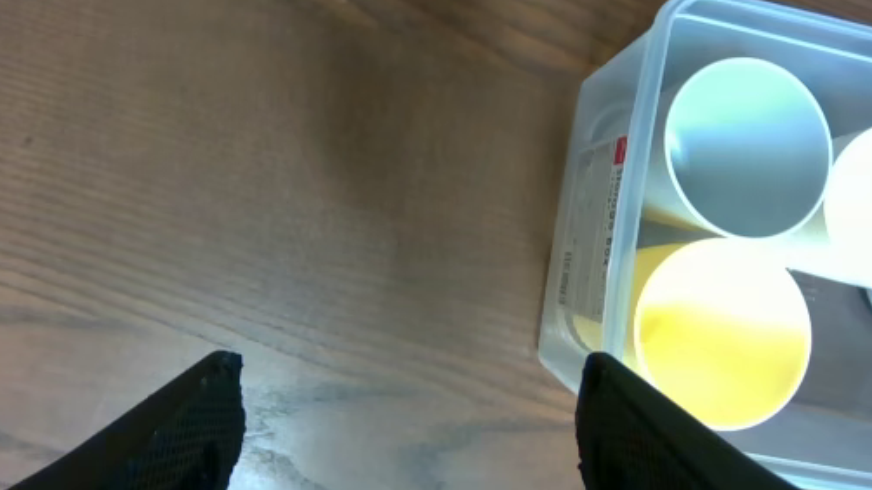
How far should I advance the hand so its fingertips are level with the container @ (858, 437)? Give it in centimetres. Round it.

Around 16 centimetres to go.

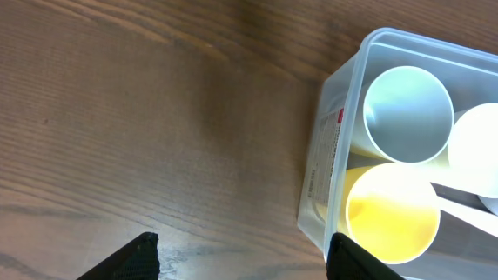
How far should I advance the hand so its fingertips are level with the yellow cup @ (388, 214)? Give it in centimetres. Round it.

Around 13 centimetres to go.

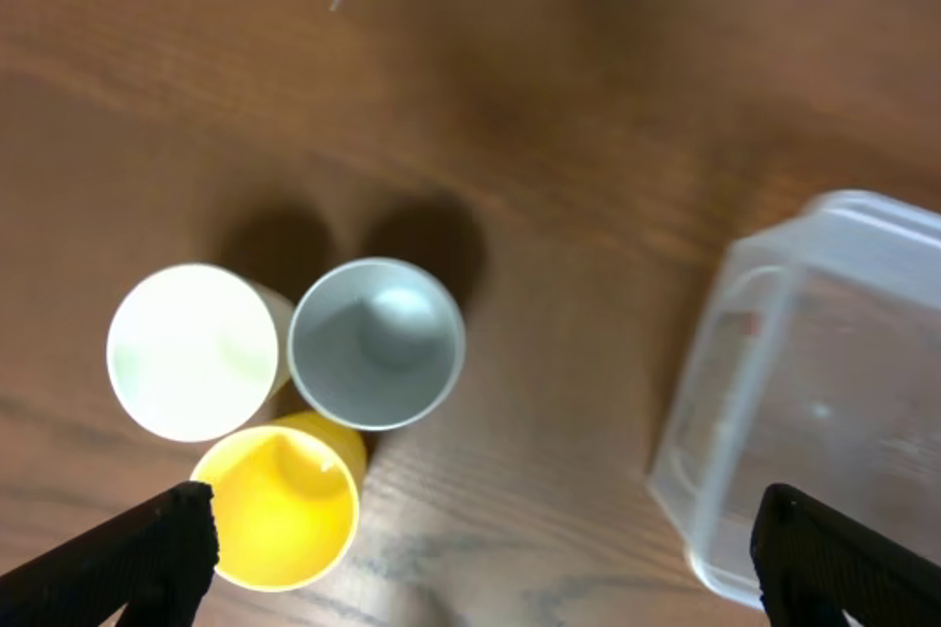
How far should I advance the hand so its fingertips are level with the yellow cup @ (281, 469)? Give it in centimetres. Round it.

Around 19 centimetres to go.

